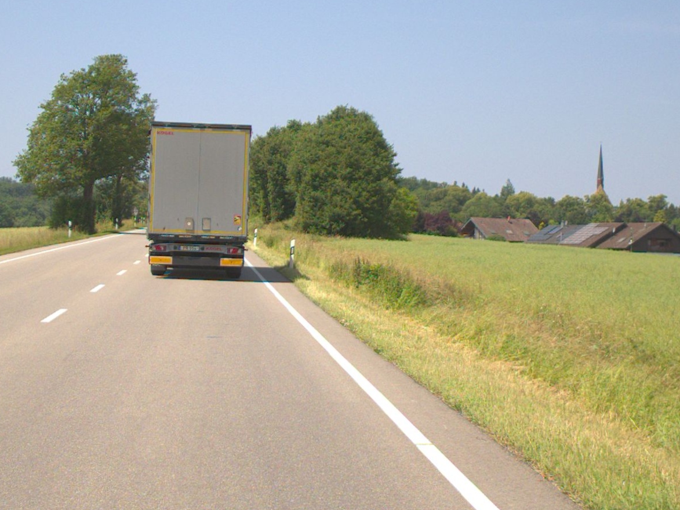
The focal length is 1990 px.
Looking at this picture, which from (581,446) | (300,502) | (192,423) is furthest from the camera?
(192,423)

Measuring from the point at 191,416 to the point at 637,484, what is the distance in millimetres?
4787

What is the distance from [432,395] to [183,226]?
32.2 m

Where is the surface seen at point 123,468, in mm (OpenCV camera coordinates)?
(-1325, 1299, 12105)

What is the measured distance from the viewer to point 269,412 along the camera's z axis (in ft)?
51.9

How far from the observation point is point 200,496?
35.7 ft

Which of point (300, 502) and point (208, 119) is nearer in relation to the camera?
point (300, 502)

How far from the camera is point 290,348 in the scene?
23.6 meters

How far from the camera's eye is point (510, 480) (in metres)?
11.8

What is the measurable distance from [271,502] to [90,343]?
13.1m

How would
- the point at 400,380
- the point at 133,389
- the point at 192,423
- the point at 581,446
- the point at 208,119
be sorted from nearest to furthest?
1. the point at 581,446
2. the point at 192,423
3. the point at 133,389
4. the point at 400,380
5. the point at 208,119

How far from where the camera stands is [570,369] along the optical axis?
23.9 metres

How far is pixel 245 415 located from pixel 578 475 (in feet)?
13.5

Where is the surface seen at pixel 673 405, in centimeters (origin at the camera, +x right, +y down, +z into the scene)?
(310, 139, 1865)

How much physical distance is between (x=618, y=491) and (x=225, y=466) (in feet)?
8.24

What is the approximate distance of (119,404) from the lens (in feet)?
53.0

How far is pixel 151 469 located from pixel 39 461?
2.53 feet

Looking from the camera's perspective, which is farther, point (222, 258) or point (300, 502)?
point (222, 258)

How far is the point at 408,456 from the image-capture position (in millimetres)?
13060

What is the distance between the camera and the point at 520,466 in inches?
495

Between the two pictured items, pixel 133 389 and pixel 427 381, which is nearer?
pixel 133 389

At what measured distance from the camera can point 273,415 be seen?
51.0 feet

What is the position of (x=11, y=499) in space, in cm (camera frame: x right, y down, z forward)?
(-177, 131, 1065)
